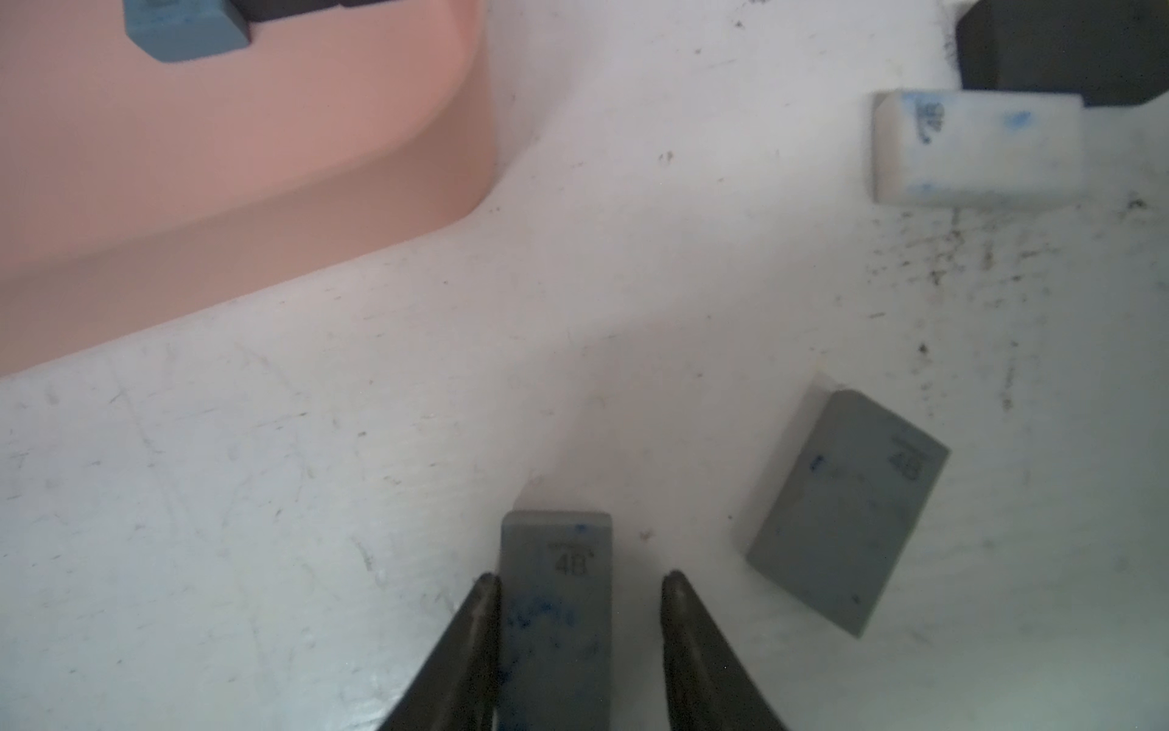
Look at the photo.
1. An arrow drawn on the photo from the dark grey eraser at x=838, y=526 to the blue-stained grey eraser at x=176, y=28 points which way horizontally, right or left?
left
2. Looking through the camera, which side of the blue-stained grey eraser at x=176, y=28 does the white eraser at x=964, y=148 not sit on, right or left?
left
